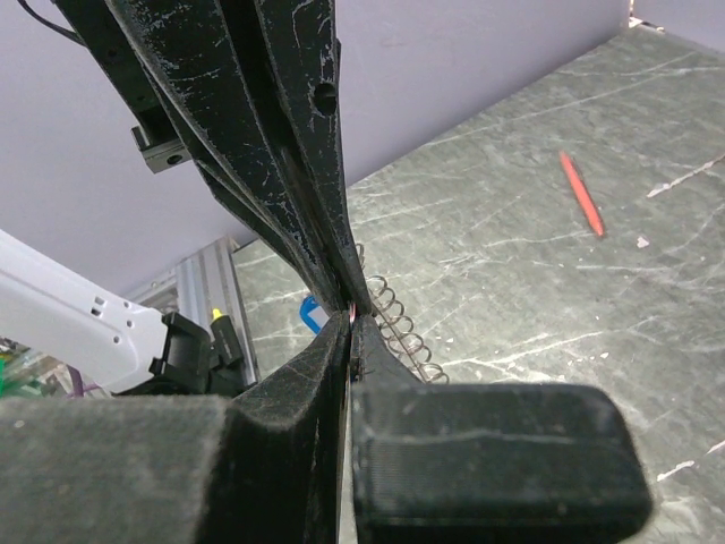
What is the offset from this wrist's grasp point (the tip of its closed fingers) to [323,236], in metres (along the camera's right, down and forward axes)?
(-0.013, -0.028, 0.000)

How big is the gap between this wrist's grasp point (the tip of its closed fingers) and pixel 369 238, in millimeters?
450

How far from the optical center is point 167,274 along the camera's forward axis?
2.283ft

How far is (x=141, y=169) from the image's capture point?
1.935ft

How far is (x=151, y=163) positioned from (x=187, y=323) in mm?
288

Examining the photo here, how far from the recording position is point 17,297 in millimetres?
300

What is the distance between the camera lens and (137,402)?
0.033 metres

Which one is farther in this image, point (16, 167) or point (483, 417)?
point (16, 167)

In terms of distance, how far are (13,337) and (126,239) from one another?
35.7 centimetres

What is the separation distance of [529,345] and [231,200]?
350 millimetres

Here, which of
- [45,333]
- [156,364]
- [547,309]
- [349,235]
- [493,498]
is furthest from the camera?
[547,309]

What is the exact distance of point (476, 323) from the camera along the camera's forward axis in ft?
1.535

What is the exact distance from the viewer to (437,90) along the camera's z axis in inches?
26.14

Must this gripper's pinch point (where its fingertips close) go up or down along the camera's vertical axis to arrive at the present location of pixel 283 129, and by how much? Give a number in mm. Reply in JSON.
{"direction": "up", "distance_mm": 59}

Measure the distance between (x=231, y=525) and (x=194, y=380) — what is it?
0.413 metres

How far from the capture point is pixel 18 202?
0.559 meters

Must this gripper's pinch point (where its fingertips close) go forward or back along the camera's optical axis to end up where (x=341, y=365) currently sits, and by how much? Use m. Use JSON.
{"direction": "back", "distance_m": 0.047}

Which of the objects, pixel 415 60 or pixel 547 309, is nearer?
pixel 547 309

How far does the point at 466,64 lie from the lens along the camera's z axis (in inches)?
25.74

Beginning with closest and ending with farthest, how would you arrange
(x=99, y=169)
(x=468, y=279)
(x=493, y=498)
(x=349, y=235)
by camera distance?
(x=493, y=498) < (x=349, y=235) < (x=468, y=279) < (x=99, y=169)

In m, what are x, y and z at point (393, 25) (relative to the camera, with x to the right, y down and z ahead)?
(0.030, -0.320, 0.582)

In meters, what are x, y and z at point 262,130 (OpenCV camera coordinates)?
(-0.030, -0.038, 0.124)

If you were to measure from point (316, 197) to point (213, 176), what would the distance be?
0.044 metres

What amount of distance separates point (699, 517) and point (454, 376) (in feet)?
0.687

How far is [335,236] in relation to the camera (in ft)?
0.482

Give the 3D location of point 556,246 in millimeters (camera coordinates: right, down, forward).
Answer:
(205, -25, 489)

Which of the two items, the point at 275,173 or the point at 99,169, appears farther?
the point at 99,169
